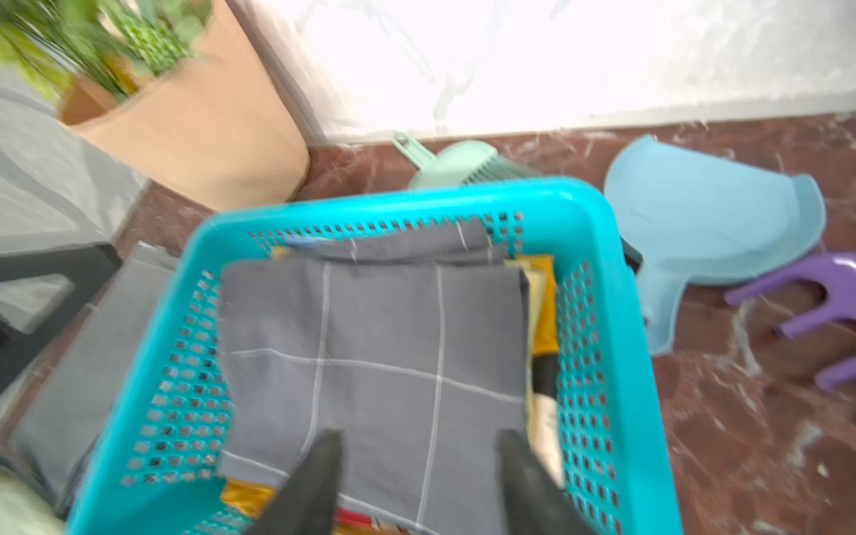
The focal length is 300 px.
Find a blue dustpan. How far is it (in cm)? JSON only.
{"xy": [709, 217], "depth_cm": 26.4}
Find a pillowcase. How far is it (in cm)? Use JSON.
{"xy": [379, 332], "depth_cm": 24.6}
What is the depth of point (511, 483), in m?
0.087
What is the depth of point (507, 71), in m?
0.351
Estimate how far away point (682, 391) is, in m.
0.226
